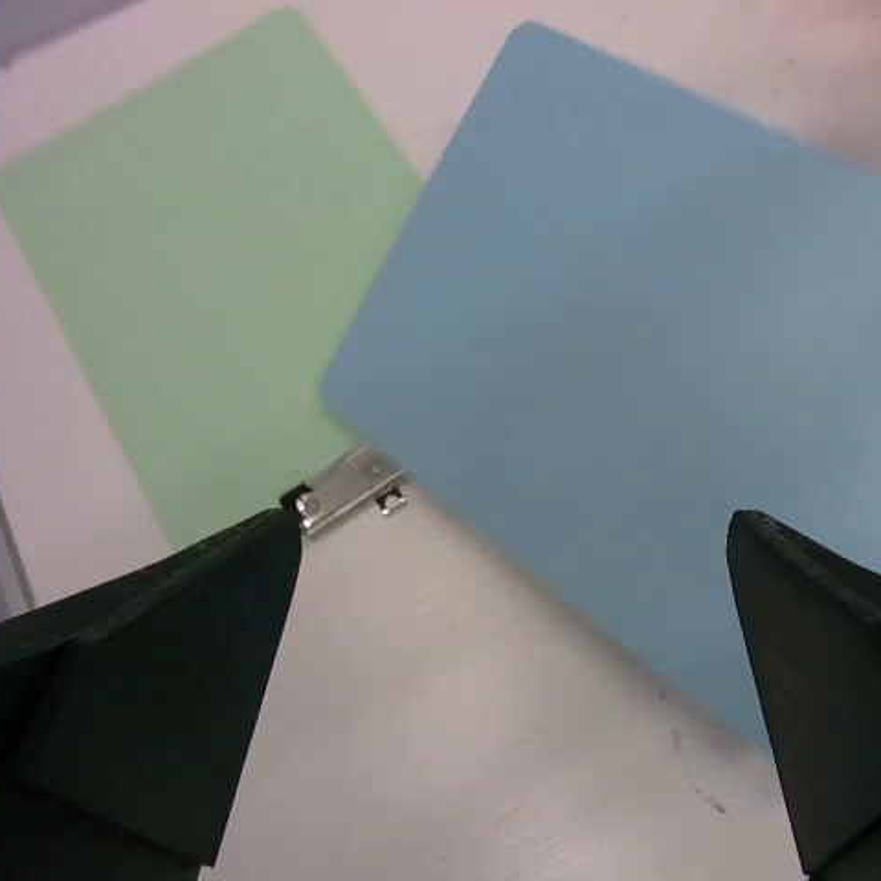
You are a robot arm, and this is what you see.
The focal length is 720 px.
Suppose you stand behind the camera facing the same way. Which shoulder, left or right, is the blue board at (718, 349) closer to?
right

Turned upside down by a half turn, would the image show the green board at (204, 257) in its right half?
yes

